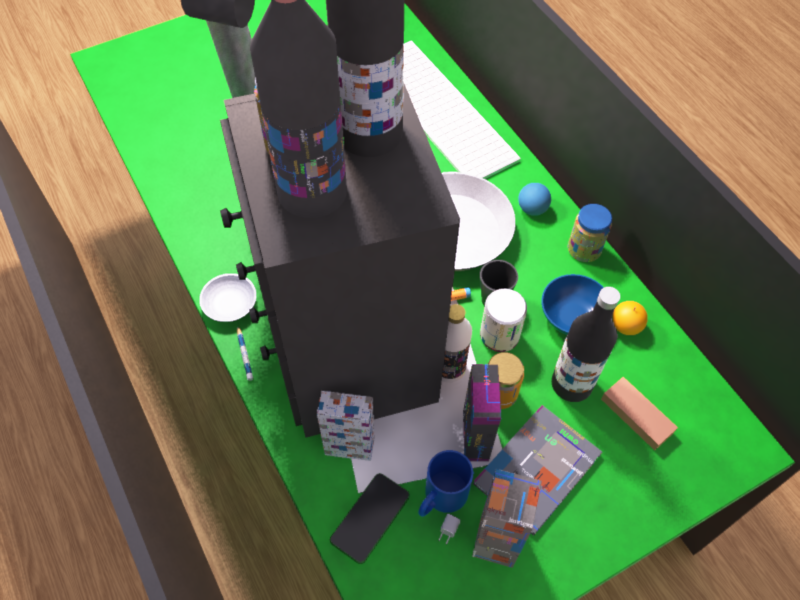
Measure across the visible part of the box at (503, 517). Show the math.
Physical span ≈ 7.1 cm
Endpoints: (482, 512), (532, 525)
Span in the image = √((532 − 482)² + (525 − 512)²) = 52 px
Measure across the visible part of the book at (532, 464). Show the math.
Physical span ≈ 13.0 cm
Endpoints: (507, 443), (567, 493)
Span in the image = √((567 − 507)² + (493 − 443)²) = 78 px
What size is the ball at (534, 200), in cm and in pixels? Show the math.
Physical span ≈ 6.4 cm
Endpoints: (534, 183), (534, 215)
Span in the image = 215 − 183 = 32 px
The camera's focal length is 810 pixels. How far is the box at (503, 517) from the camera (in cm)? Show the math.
Distance from the camera = focal length × physical span ÷ span in the image = 810 × 7.1 ÷ 52 = 110.6 cm
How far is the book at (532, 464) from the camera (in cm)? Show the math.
Distance from the camera = focal length × physical span ÷ span in the image = 810 × 13.0 ÷ 78 = 135.0 cm
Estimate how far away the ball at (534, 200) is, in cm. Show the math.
Distance from the camera = focal length × physical span ÷ span in the image = 810 × 6.4 ÷ 32 = 162.0 cm
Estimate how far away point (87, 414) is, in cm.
119.0
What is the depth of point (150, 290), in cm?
232.6
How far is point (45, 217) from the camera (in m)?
1.930
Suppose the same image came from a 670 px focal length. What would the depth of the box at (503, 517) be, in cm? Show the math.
Distance from the camera = focal length × physical span ÷ span in the image = 670 × 7.1 ÷ 52 = 91.5 cm
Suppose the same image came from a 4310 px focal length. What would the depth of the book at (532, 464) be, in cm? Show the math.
Distance from the camera = focal length × physical span ÷ span in the image = 4310 × 13.0 ÷ 78 = 718.3 cm
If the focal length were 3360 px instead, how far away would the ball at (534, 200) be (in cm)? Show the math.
Distance from the camera = focal length × physical span ÷ span in the image = 3360 × 6.4 ÷ 32 = 672.0 cm
